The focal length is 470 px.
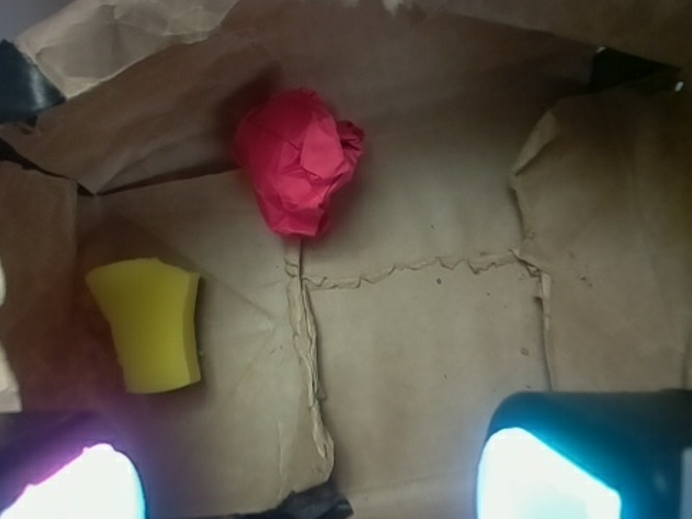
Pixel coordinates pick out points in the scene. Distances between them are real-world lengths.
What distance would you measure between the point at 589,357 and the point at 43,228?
22.3 centimetres

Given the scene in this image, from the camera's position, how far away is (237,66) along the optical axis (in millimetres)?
168

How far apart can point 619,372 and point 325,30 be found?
0.179 meters

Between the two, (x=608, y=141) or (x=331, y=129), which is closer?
(x=331, y=129)

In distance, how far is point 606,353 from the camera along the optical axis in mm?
204

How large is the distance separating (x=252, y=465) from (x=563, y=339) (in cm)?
14.2

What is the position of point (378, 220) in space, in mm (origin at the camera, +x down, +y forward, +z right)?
(-18, 214, 15)

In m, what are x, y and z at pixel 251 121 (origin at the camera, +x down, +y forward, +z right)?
(-0.051, 0.171, -0.034)

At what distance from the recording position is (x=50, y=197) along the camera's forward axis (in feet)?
0.530

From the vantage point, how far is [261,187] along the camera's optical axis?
6.74 inches

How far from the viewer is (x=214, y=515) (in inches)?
7.51

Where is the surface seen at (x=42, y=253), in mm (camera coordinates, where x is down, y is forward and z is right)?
(-3, 162, -112)

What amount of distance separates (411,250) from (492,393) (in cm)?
6.9

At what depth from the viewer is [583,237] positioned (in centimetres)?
21.1

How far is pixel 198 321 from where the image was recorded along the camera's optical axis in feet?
0.665

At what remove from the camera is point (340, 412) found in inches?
7.91

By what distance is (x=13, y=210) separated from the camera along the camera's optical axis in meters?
0.143

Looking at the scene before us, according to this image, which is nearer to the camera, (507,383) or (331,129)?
(331,129)

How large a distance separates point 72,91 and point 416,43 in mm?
137

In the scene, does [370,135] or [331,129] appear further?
[370,135]

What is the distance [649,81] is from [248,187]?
7.00 inches
